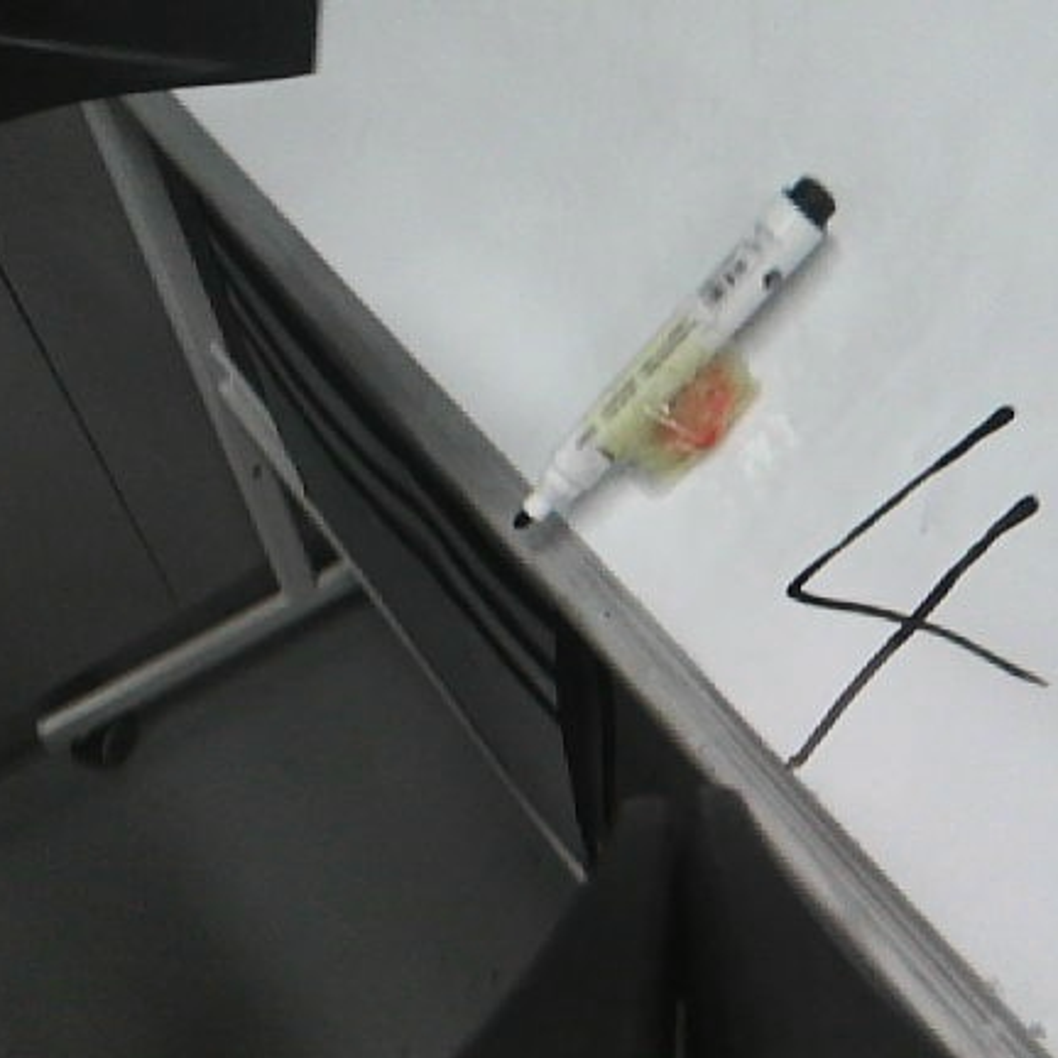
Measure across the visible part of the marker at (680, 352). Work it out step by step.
Physical size ≈ 12.7 cm
Opposite edges: (540, 518), (821, 188)
Apparent size = sqrt((821 - 540)^2 + (518 - 188)^2) = 433 px
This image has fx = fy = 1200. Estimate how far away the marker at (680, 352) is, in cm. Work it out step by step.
Depth = focal length * physical size / apparent size = 1200 * 12.7 / 433 = 35.2 cm
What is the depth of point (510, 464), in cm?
39.1
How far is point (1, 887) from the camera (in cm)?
125.8
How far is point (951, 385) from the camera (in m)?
0.309
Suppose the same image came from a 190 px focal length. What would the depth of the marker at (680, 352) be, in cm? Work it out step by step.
Depth = focal length * physical size / apparent size = 190 * 12.7 / 433 = 5.6 cm
